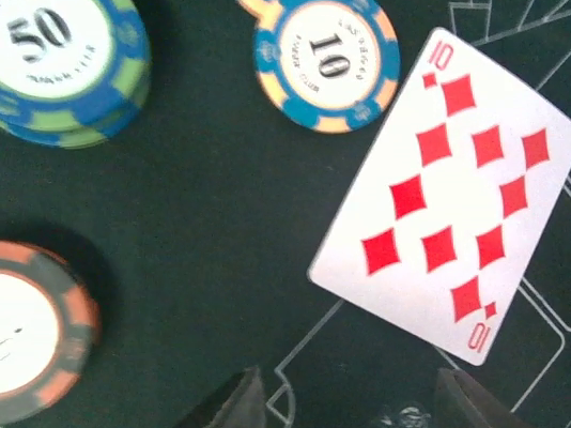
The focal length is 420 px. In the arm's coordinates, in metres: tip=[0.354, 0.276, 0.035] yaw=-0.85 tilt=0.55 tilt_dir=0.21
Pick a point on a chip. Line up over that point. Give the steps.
Chip: at (326, 49)
Going straight down, the gripper lands at: (327, 367)
Gap right in the picture ≈ -0.001 m
Gap up in the picture ≈ 0.086 m
Picture right, in the arm's axes = (cos(yaw), sin(yaw)) = (cos(-0.85), sin(-0.85)) = (0.660, -0.751)
Picture up, in the arm's axes = (-sin(yaw), cos(yaw)) = (0.751, 0.660)
Move = gap right * picture right + gap up * picture up = -0.001 * (0.660, -0.751) + 0.086 * (0.751, 0.660) = (0.064, 0.058) m
Target = tip + move = (0.354, 0.276) + (0.064, 0.058) = (0.418, 0.334) m
Distance to move = sqrt(0.064^2 + 0.058^2) = 0.086 m
Already lined up (within 0.02 m)? 0.086 >= 0.02, so no
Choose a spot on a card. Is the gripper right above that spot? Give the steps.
Card: at (431, 240)
Going straight down, the gripper lands at: (327, 367)
Gap right in the picture ≈ 0.031 m
Gap up in the picture ≈ 0.035 m
Picture right, in the arm's axes = (cos(yaw), sin(yaw)) = (cos(-0.85), sin(-0.85)) = (0.660, -0.751)
Picture up, in the arm's axes = (-sin(yaw), cos(yaw)) = (0.751, 0.660)
Move = gap right * picture right + gap up * picture up = 0.031 * (0.660, -0.751) + 0.035 * (0.751, 0.660) = (0.047, 0.000) m
Target = tip + move = (0.354, 0.276) + (0.047, 0.000) = (0.401, 0.276) m
Distance to move = sqrt(0.047^2 + 0.000^2) = 0.047 m
Lined up (within 0.02 m)? 0.047 >= 0.02, so no
